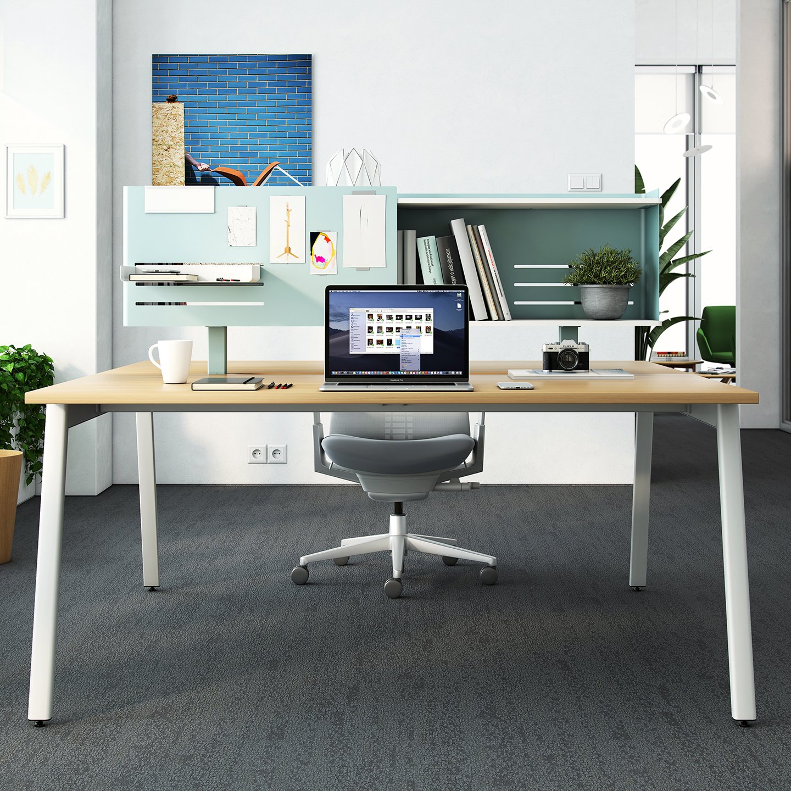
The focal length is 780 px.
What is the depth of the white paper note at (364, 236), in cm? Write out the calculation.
Edges: (364, 194), (364, 269)
Real size ~ 21.6 cm
Size in pixels = 269 - 194 = 75 px
Distance from the camera = focal length * real size / size in pixels = 780 * 21.6 / 75 = 224.6 cm
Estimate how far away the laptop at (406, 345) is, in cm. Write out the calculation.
Edges: (325, 338), (469, 338)
Real size ~ 36.4 cm
Size in pixels = 469 - 325 = 144 px
Distance from the camera = focal length * real size / size in pixels = 780 * 36.4 / 144 = 197.2 cm
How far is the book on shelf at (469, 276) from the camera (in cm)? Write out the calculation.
Edges: (456, 219), (481, 320)
Real size ~ 31.9 cm
Size in pixels = sqrt((481 - 456)**2 + (320 - 219)**2) = 104 px
Distance from the camera = focal length * real size / size in pixels = 780 * 31.9 / 104 = 239.2 cm
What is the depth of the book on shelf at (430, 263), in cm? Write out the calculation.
Edges: (425, 236), (434, 284)
Real size ~ 14.9 cm
Size in pixels = sqrt((434 - 425)**2 + (284 - 236)**2) = 49 px
Distance from the camera = focal length * real size / size in pixels = 780 * 14.9 / 49 = 237.2 cm
